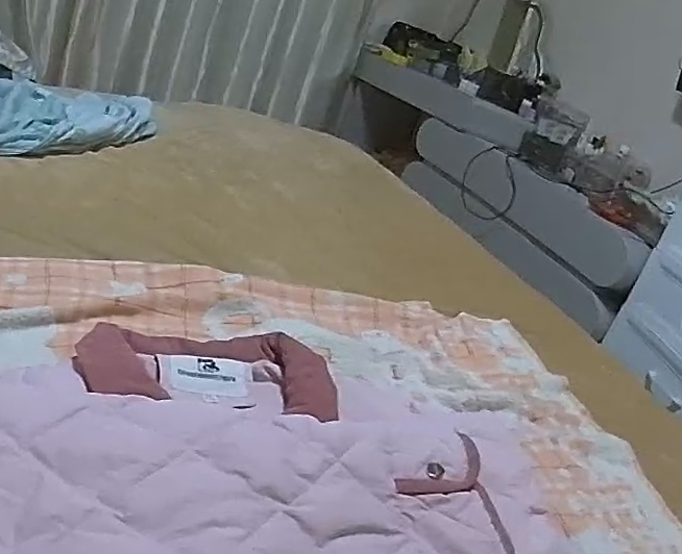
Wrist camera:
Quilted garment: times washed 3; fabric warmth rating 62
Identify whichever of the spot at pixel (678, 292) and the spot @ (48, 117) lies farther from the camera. the spot at pixel (678, 292)
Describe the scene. A pink quilted garment with a darker collar lies on an orange and white patterned cloth, on a bed with a tan cover. A crumpled light blue cloth is at the far left, with a striped curtain behind. On the right, a grey unit with rounded drawer fronts is cluttered with small items and cables.
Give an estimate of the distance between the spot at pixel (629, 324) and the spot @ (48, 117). ~1.56 meters
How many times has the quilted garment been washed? The quilted garment has been washed 3 times.
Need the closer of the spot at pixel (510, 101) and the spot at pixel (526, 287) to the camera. the spot at pixel (526, 287)
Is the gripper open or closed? The gripper can't be seen in this photo, so there's no telling.
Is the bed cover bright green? No, it's tan.
